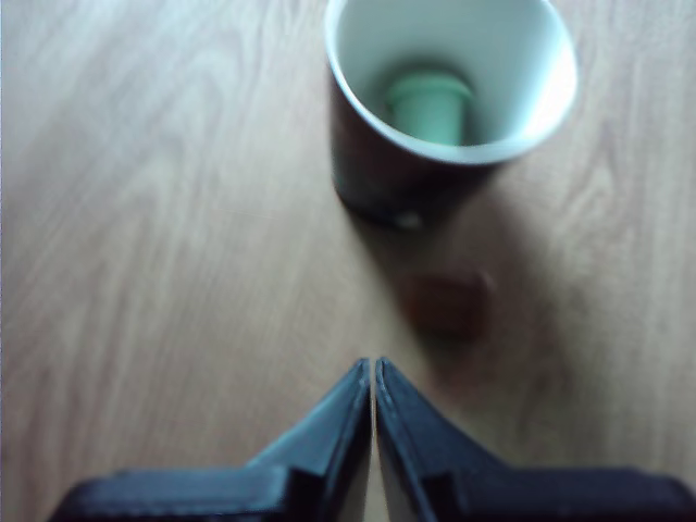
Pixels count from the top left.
Prompt: Tell me the distance from the camera to the mint-green capsule located at (x=429, y=106). Tell me briefly.
Response: Estimated at 20.1 cm.

Prompt: From the camera, how far is point (x=575, y=444)? Tell me briefly.
Response: Roughly 20.4 cm.

Prompt: Looking at this photo, what's the depth of point (x=320, y=59)? Tell me briefly.
Response: I'd estimate 24.6 cm.

Prompt: Could you tell me how far apart point (x=575, y=444) and the mint-green capsule located at (x=429, y=106) really are? Tell me briefly.
Response: Close to 15.1 cm.

Prompt: does point (x=114, y=385) sit closer to the lens than point (x=575, y=129) does
Response: Yes

